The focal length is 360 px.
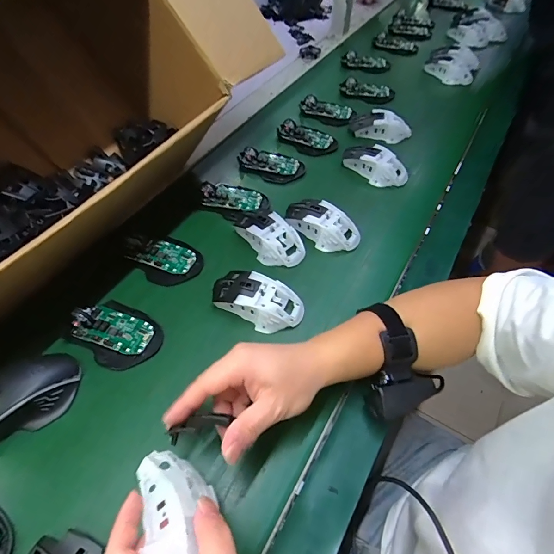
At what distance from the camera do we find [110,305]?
45.4cm

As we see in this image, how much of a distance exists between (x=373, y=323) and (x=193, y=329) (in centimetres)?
21.2

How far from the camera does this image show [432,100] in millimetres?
810

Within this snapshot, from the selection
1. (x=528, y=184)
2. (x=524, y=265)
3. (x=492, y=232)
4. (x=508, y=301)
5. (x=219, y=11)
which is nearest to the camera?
(x=508, y=301)

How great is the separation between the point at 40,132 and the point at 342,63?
2.115 feet

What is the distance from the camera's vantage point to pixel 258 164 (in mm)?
611

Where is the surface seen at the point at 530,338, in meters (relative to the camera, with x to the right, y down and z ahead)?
(0.217, 0.053, 0.311)

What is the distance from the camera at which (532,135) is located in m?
0.95

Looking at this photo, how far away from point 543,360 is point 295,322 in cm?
24.4

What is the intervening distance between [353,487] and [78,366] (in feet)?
1.05

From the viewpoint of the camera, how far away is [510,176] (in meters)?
1.13

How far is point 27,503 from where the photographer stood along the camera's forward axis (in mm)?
332

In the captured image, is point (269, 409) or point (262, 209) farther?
point (262, 209)

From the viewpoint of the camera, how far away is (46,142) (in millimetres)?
529

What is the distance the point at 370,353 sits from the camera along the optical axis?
0.35 meters

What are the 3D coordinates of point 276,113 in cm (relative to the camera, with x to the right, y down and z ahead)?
(-0.1, -33.6, 74.3)

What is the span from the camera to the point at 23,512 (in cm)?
32.7

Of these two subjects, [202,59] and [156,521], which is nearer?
[156,521]

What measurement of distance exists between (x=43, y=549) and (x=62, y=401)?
0.424ft

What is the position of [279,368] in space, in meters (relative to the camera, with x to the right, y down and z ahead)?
(0.002, 0.081, 0.321)

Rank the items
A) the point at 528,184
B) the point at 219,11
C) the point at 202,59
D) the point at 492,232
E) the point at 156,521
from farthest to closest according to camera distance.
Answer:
1. the point at 492,232
2. the point at 528,184
3. the point at 219,11
4. the point at 202,59
5. the point at 156,521

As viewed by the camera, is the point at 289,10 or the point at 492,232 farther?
the point at 492,232

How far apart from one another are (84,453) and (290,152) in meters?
0.53
